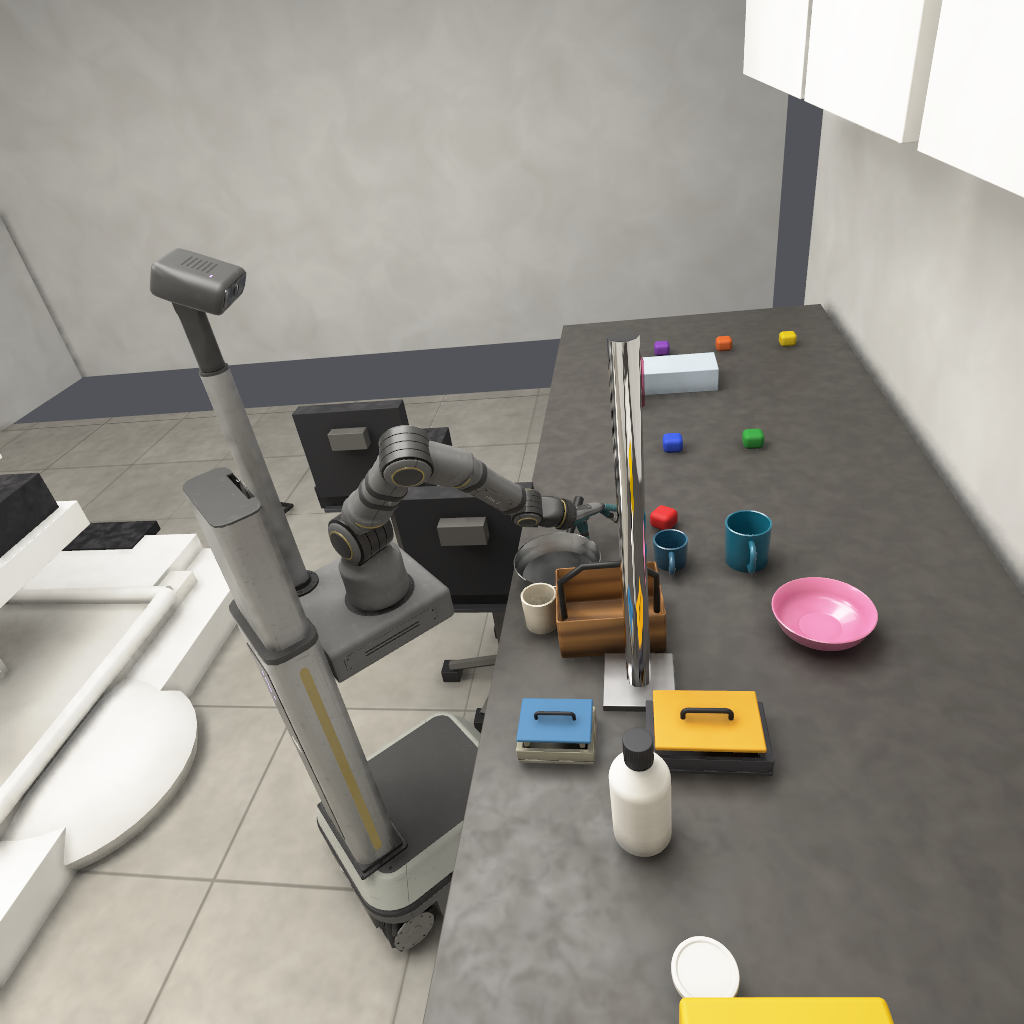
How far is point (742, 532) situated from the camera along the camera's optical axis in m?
1.442

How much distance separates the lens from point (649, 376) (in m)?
2.085

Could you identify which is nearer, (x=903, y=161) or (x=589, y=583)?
(x=589, y=583)

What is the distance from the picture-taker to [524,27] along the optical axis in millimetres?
3988

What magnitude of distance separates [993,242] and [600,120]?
133.84 inches

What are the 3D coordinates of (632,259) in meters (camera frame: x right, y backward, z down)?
(0.794, -4.630, -1.663)

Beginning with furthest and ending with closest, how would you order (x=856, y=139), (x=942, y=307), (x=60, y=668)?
(x=60, y=668) → (x=856, y=139) → (x=942, y=307)

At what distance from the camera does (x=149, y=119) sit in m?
4.527

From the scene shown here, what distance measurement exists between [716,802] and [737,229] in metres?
4.235

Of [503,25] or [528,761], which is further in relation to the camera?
[503,25]

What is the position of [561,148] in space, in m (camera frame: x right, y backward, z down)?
(0.304, -4.313, -2.230)

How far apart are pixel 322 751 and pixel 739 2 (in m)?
4.331

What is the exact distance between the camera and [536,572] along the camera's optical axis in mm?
1484

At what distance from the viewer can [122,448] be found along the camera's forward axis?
14.536ft

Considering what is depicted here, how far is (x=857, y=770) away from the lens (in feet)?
3.342

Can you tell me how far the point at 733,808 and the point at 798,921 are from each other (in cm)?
16.1

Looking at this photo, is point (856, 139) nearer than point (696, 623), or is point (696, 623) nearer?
point (696, 623)

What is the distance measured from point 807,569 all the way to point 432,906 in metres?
1.260

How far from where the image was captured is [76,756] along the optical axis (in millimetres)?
2148

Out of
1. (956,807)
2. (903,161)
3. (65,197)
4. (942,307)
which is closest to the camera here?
(956,807)

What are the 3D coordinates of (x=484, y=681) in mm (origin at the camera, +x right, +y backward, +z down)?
(-94, -2409, 581)

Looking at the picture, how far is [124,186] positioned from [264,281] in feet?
3.487

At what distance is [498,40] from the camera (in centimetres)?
403.9
